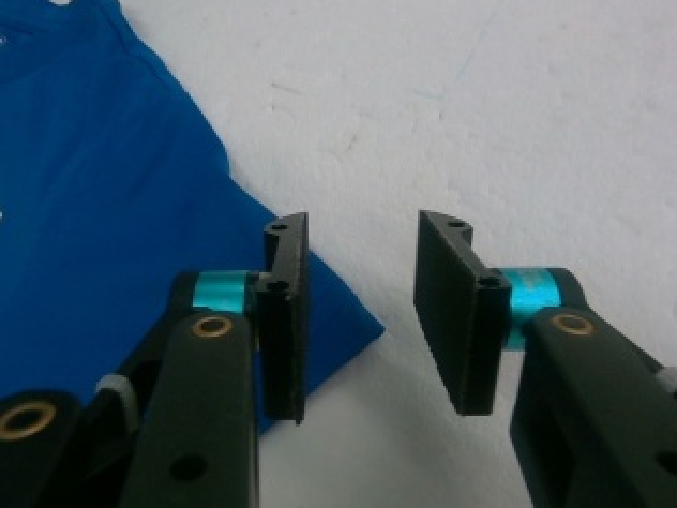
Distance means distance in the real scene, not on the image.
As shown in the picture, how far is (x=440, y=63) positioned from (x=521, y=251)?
0.078 metres

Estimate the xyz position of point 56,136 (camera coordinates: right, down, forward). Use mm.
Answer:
(-113, -47, 181)

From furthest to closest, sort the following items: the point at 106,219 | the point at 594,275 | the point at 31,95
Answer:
1. the point at 31,95
2. the point at 106,219
3. the point at 594,275

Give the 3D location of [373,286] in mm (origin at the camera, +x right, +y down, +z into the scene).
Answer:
(10, 9, 131)

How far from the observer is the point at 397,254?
134 millimetres

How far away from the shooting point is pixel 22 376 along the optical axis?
0.134 m

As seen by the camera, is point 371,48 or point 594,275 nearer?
point 594,275

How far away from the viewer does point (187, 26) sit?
20.7cm

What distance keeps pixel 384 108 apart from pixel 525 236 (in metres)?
0.066

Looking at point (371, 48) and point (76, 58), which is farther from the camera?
point (76, 58)

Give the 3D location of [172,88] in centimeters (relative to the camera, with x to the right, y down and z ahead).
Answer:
(-6.5, -6.5, 17.9)

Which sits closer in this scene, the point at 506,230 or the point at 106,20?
the point at 506,230

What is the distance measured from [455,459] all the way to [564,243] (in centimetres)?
6.3

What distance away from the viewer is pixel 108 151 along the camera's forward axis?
0.171 m

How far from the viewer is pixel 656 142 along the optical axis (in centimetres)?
13.6

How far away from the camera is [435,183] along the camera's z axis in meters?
0.143

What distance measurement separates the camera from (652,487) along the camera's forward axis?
0.149 feet

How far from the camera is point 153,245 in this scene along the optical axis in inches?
5.83

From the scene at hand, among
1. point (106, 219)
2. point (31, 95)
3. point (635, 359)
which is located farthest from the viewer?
point (31, 95)

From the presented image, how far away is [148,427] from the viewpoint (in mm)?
52

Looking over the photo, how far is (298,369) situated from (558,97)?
0.124m

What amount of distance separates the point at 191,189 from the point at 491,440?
115 mm

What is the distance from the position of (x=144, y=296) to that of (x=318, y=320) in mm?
56
